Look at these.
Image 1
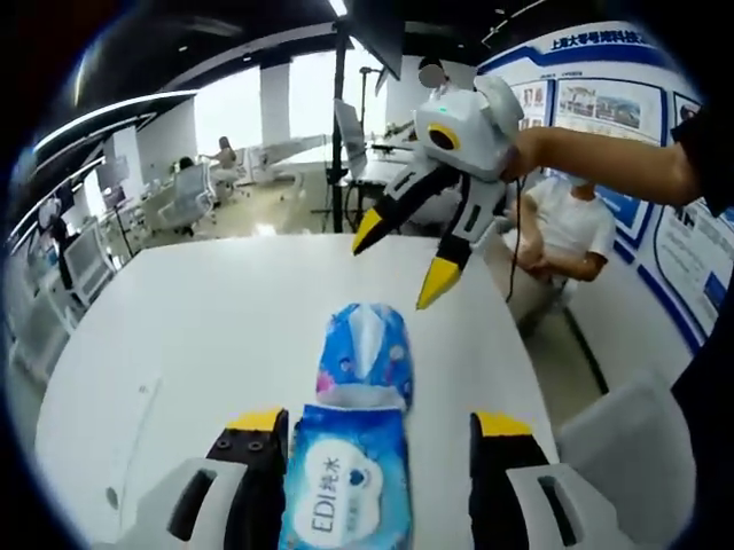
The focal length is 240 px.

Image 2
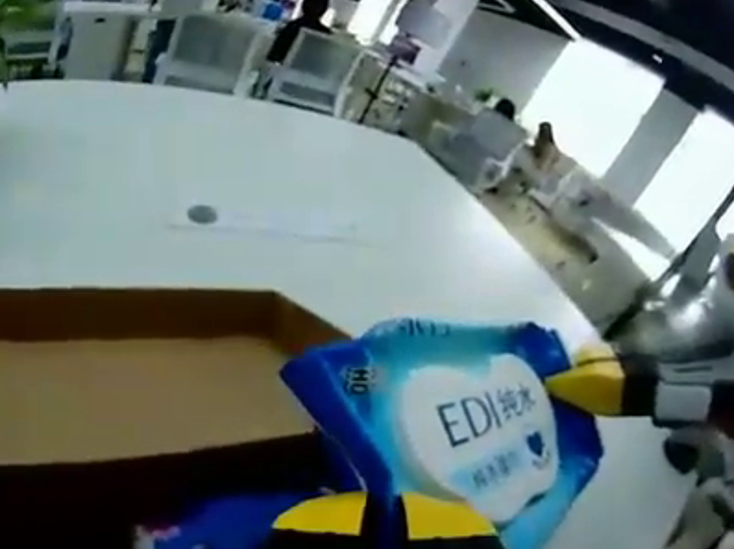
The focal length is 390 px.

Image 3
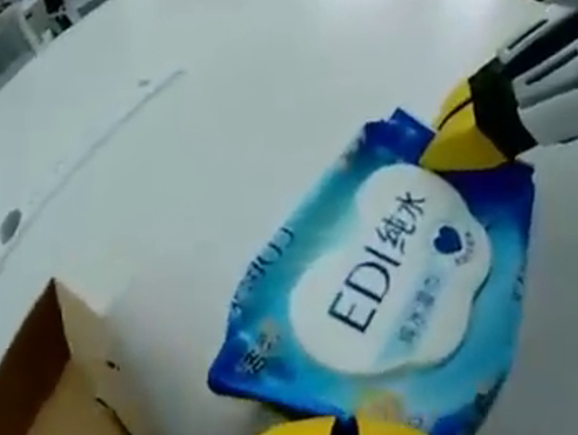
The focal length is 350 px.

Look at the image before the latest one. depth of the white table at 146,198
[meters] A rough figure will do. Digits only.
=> 0.43
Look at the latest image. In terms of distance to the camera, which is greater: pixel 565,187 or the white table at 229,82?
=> white table at 229,82
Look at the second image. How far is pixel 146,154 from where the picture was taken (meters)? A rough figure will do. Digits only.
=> 0.51
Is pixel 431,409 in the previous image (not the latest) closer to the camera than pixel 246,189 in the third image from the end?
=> Yes
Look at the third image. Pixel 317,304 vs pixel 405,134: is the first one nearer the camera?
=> Yes
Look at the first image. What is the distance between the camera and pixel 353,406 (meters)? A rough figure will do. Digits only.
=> 0.23
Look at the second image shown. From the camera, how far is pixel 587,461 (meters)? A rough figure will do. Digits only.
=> 0.19
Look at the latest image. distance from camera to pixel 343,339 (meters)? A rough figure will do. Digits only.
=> 0.13
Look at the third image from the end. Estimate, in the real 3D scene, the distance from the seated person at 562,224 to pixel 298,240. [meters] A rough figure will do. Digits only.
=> 1.01
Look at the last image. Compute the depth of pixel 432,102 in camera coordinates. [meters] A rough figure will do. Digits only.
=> 0.26
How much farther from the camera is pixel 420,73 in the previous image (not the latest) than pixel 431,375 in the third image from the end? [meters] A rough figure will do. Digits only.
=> 3.04
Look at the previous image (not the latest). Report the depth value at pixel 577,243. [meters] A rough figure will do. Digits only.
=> 3.97
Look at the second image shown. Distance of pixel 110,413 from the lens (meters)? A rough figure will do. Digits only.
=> 0.17
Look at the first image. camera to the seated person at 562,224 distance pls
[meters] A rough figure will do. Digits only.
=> 0.78
